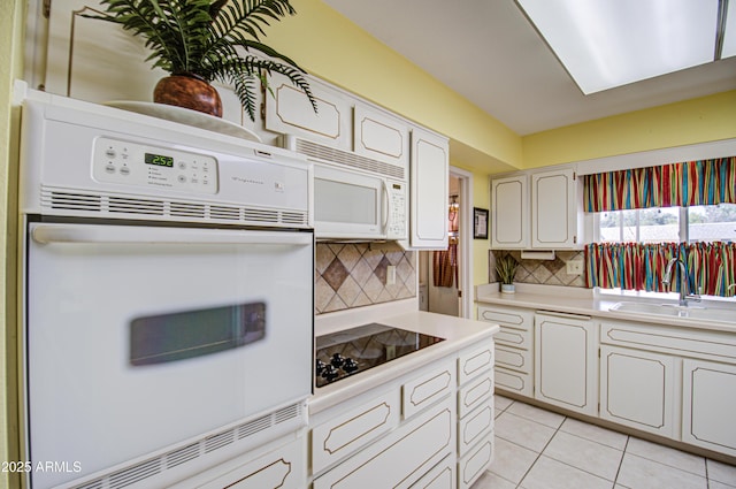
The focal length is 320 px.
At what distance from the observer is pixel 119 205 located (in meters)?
0.59

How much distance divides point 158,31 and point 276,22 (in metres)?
0.65

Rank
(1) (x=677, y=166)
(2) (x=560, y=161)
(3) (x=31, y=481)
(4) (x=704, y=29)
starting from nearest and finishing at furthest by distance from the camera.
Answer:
(3) (x=31, y=481)
(4) (x=704, y=29)
(1) (x=677, y=166)
(2) (x=560, y=161)

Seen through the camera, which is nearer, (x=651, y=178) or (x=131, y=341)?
(x=131, y=341)

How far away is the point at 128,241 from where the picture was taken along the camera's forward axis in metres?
0.58

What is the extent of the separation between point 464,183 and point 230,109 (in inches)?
96.5

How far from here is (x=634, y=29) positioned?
1.54m

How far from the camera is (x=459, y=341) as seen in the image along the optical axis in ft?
5.29

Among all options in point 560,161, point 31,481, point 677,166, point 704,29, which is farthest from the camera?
point 560,161

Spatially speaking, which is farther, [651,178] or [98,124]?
[651,178]

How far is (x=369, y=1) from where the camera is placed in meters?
1.45

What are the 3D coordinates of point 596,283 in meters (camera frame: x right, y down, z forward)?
(2.05, 0.35, 2.90)

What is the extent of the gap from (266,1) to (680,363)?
302 cm

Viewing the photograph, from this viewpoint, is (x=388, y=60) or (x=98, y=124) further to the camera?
(x=388, y=60)

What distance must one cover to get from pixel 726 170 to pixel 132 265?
3523 mm

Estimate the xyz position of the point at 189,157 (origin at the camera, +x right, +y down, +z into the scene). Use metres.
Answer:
(-0.37, -0.18, 0.67)

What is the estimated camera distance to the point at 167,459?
65 cm

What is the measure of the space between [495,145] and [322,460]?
8.63ft

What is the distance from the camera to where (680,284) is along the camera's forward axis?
2.53 m

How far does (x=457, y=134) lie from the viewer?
231 centimetres

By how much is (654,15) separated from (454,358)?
5.99ft

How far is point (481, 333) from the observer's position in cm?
177

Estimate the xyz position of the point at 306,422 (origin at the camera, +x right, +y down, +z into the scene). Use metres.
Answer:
(-0.17, 0.49, 0.89)
